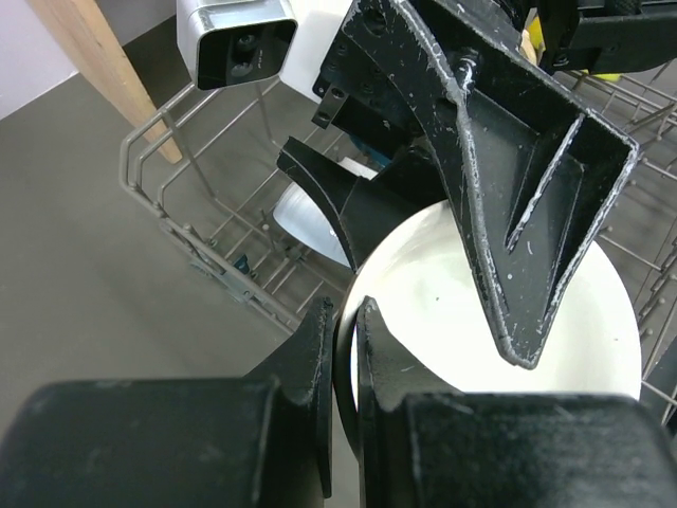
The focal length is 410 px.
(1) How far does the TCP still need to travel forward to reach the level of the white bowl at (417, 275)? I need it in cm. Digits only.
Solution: 1.8
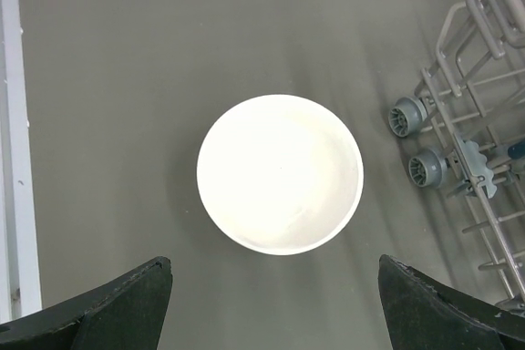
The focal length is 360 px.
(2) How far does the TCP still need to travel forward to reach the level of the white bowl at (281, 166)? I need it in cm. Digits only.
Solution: 14.5
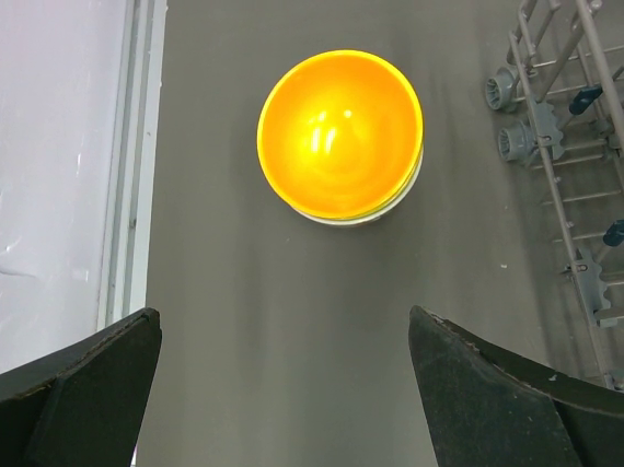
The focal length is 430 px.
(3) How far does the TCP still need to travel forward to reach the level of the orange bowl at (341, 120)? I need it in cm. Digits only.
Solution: 19.8
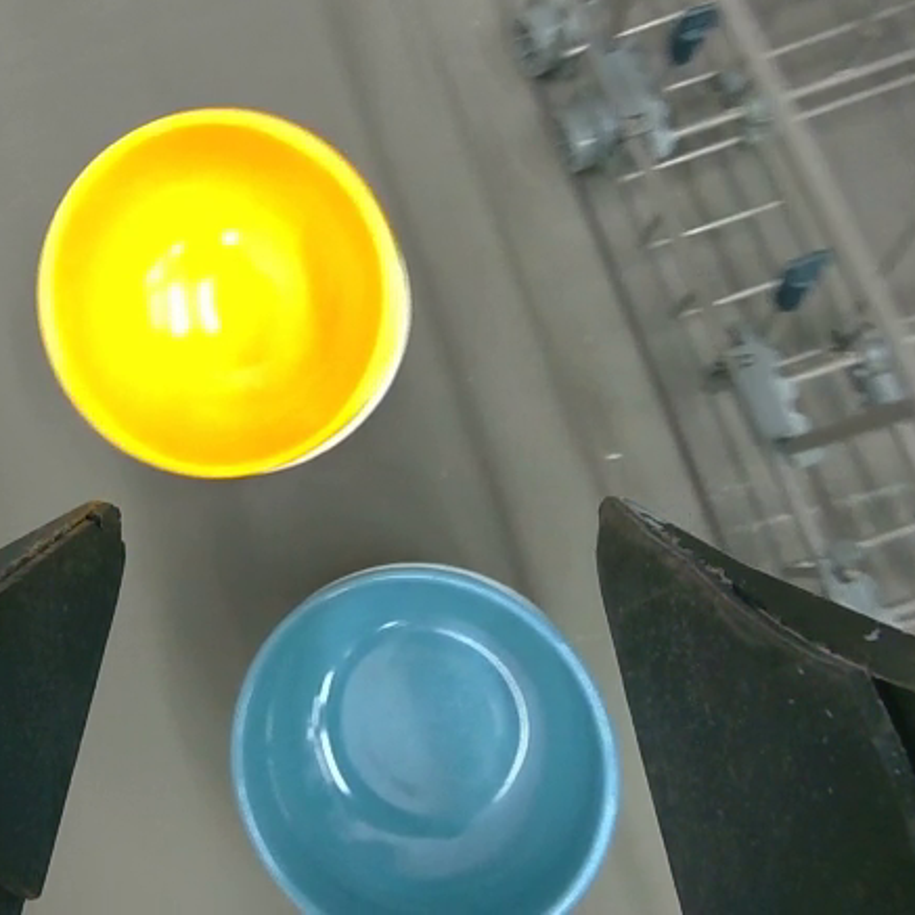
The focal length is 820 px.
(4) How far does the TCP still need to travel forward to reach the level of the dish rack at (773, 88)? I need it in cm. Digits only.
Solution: 9.6
